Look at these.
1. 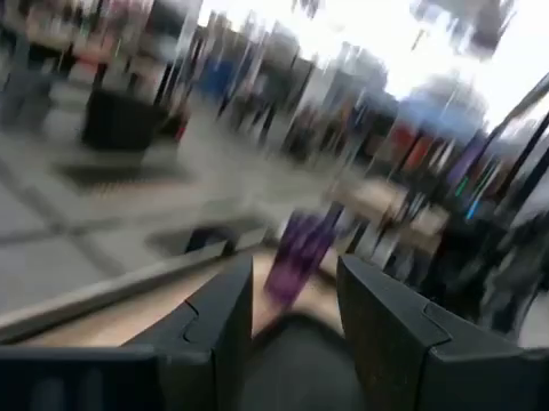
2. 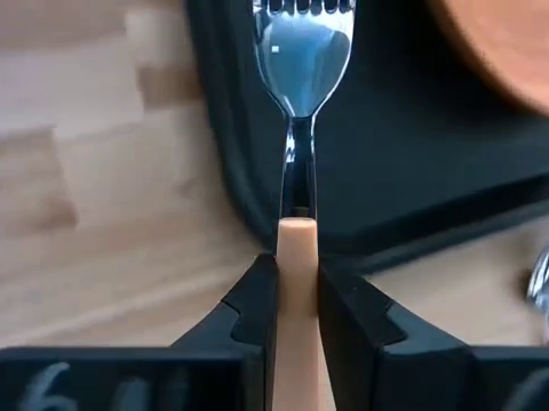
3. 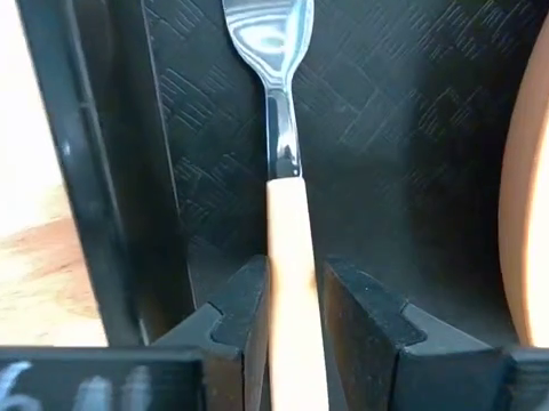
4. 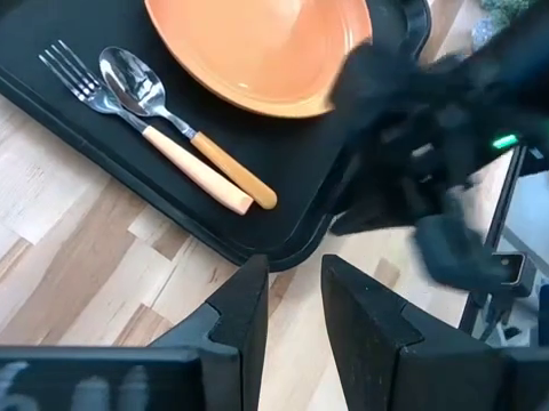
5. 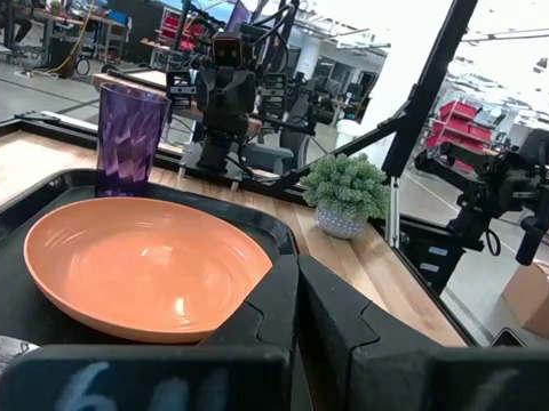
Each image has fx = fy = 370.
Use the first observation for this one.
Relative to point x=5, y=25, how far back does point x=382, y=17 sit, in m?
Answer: 1.47 meters
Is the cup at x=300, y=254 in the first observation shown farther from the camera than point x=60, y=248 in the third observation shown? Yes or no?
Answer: Yes
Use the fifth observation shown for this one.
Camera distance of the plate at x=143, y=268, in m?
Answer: 0.40 meters
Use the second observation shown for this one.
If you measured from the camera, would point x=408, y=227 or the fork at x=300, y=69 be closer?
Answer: The fork at x=300, y=69
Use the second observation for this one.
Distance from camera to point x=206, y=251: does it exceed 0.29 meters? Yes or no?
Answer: No
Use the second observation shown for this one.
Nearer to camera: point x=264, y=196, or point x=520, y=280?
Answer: Point x=264, y=196
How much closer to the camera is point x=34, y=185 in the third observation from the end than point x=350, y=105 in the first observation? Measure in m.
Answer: 4.36 meters
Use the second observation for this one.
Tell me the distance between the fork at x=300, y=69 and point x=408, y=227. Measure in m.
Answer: 0.15 meters
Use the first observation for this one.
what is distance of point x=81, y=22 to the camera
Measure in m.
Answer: 2.92 meters
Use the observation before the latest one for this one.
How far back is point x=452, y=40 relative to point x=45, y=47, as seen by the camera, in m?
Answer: 0.24 meters
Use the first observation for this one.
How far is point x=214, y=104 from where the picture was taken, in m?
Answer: 4.73 meters
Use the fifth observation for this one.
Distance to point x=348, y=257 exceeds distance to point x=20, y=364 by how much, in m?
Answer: 0.57 meters
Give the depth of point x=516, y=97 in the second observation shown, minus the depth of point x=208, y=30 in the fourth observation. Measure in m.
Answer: -0.17 meters
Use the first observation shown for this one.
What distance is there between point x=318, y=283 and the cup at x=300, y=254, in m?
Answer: 0.17 meters
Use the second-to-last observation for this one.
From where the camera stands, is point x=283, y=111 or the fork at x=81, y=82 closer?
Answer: The fork at x=81, y=82
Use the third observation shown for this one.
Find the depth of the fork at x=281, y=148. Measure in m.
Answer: 0.10 meters
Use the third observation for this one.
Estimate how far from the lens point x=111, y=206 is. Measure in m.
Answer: 0.09 meters
